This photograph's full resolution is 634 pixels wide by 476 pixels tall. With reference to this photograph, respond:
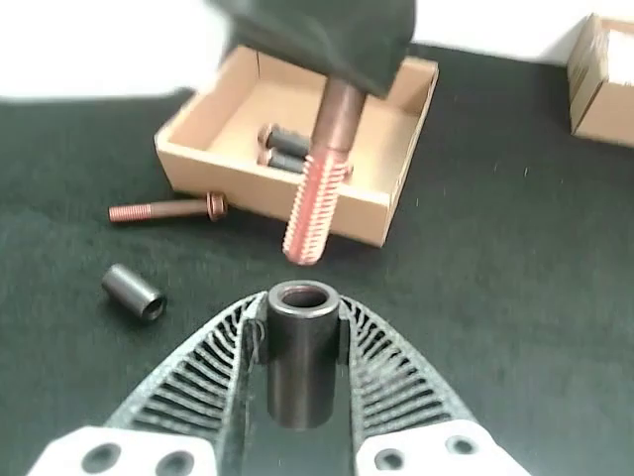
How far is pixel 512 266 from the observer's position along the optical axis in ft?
0.940

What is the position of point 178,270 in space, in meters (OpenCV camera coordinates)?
(-0.083, 0.025, 0.281)

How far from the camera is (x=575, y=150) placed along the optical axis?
14.04 inches

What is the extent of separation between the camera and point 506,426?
0.738ft

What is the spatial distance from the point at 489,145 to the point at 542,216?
78mm

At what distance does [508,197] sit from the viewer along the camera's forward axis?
325 mm

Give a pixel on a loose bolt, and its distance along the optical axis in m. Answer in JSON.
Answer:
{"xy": [162, 210], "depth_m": 0.301}

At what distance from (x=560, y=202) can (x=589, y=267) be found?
0.183 feet

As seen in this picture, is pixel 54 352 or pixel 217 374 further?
pixel 54 352

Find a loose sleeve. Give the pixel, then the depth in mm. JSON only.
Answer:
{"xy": [133, 294], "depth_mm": 250}

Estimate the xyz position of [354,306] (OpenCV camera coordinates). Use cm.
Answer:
(1.2, 2.1, 12.3)

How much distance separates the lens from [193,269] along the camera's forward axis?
0.282 meters

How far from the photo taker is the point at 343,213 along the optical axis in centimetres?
27.8

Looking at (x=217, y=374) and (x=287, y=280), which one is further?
(x=287, y=280)

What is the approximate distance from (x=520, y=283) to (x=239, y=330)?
22.3cm

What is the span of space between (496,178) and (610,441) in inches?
7.26

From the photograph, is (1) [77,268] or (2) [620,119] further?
(2) [620,119]

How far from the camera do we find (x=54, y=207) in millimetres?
314

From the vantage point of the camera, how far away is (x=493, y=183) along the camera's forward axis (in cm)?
33.4
